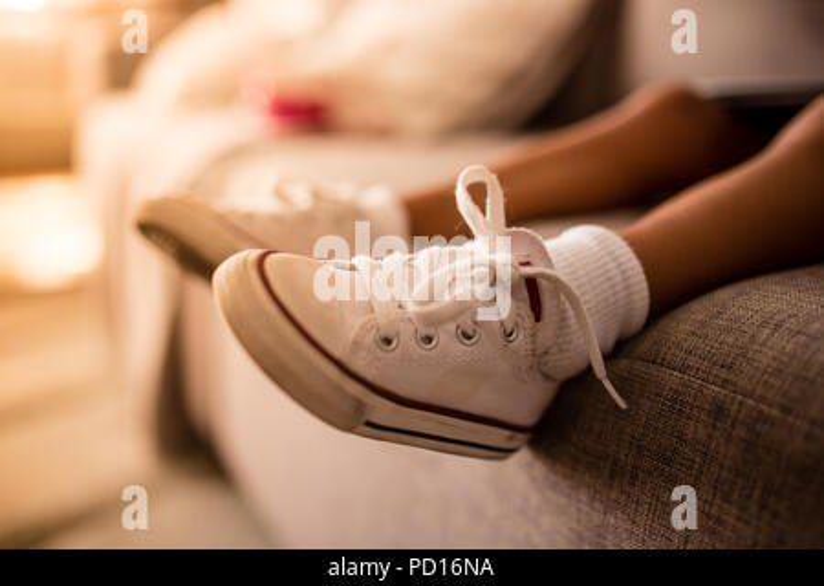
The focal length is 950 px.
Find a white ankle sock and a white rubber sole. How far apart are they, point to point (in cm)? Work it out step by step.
White ankle sock: at (597, 293), depth ≈ 43.8 cm
White rubber sole: at (334, 376), depth ≈ 40.9 cm
Difference across the image ≈ 12.4 cm
Depth difference = 43.8 - 40.9 = 2.9 cm
Distance = sqrt(difference across the image^2 + depth difference^2) = sqrt(12.4^2 + 2.9^2) = 12.7 cm
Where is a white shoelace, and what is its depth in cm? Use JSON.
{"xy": [458, 304], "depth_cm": 41.7}
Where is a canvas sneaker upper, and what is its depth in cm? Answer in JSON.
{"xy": [453, 321], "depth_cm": 42.8}
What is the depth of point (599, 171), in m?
0.621
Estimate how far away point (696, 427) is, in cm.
39.6
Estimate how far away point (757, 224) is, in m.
0.483
